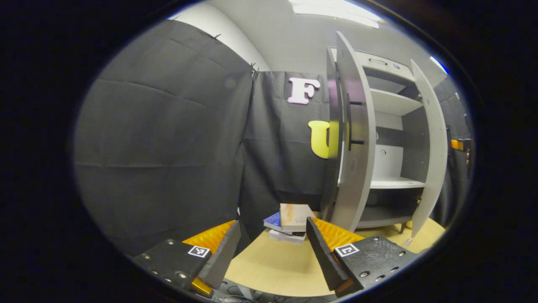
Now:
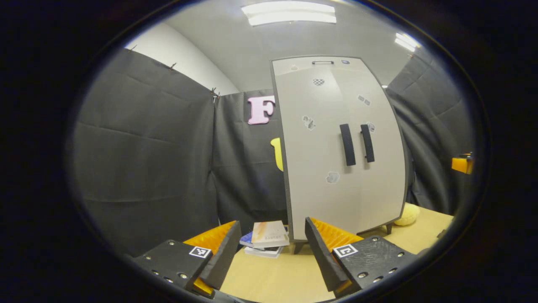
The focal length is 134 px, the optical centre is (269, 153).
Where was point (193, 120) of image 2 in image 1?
[231, 88]
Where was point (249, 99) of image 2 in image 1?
[291, 79]
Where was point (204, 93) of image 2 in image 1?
[243, 66]
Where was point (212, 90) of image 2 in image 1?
[252, 65]
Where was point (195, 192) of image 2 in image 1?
[221, 163]
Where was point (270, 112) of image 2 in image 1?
[310, 94]
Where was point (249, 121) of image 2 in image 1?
[289, 99]
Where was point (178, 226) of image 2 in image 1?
[196, 198]
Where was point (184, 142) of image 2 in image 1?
[219, 109]
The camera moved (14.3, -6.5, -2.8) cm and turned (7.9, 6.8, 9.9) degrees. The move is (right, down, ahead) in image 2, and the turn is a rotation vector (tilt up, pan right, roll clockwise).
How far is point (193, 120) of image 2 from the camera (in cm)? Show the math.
Match in image 1: (231, 88)
Lens distortion: too large to triangulate
Depth ≈ 97.7 cm
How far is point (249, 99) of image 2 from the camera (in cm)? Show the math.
Match in image 1: (291, 79)
Lens distortion: too large to triangulate
Depth ≈ 126.5 cm
